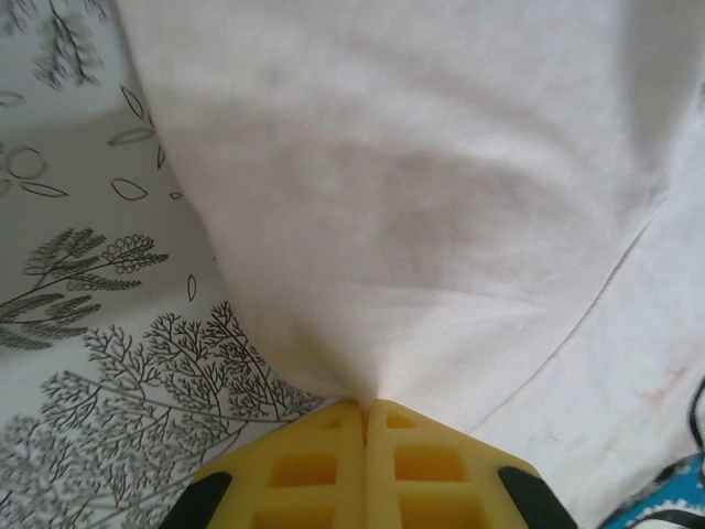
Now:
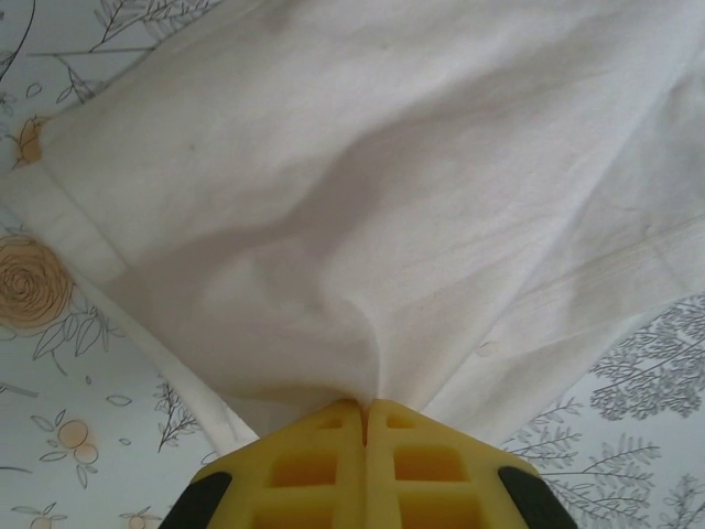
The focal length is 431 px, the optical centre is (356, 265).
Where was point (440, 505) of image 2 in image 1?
on the gripper
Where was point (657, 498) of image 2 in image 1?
out of view
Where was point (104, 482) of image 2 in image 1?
out of view
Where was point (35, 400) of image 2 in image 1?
out of view
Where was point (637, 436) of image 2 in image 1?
out of view
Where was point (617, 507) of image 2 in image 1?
out of view
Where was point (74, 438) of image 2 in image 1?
out of view
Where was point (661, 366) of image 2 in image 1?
out of view
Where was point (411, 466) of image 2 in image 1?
on the gripper
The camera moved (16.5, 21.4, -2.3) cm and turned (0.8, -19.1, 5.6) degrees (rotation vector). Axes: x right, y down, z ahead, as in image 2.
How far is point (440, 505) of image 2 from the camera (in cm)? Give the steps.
Match in image 1: it moves with the camera, so can't triangulate
Depth by eye: about 5.9 cm
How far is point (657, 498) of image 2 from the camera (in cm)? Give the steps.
Match in image 1: out of view, so can't triangulate
Depth by eye: about 18.2 cm
